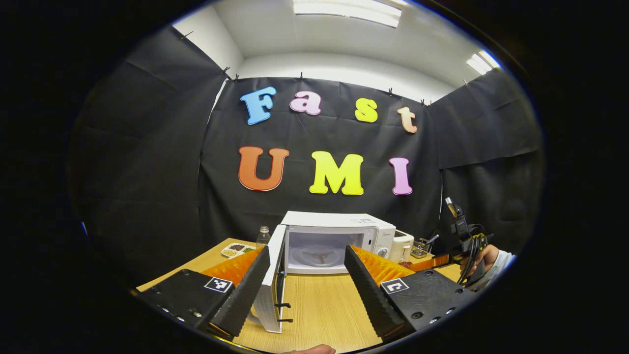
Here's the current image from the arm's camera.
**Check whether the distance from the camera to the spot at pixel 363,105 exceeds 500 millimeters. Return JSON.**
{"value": true}

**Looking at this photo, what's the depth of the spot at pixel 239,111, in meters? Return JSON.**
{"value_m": 0.941}

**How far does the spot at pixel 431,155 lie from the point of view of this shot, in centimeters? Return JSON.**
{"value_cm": 103.0}

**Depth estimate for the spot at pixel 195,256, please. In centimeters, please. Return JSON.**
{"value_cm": 66.0}

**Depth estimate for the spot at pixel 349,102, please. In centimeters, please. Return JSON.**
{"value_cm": 108.3}

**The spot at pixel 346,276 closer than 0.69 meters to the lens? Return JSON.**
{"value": true}

